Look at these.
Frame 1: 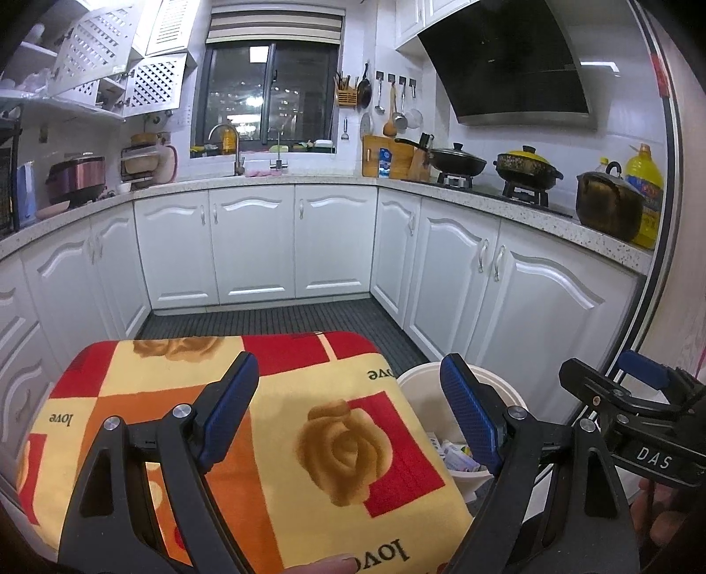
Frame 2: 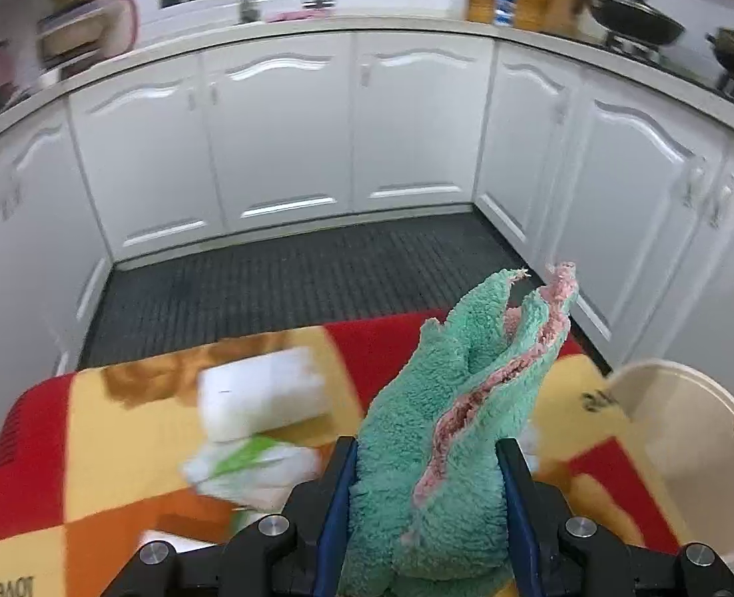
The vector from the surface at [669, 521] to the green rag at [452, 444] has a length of 25.6 centimeters.
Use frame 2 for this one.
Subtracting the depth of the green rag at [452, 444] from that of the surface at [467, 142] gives 127.9 centimeters.
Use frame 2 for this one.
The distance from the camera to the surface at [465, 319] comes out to 12.2 centimeters.
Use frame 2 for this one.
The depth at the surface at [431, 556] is 7.5 centimeters.
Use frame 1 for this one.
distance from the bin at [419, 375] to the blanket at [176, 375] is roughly 42.5 centimeters
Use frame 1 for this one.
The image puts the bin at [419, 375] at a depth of 49.1 centimeters.
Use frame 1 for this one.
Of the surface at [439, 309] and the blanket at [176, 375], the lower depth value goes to the blanket at [176, 375].
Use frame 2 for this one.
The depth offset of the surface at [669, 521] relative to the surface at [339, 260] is -113.1 centimeters.
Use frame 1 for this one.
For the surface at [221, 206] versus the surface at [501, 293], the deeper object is the surface at [221, 206].
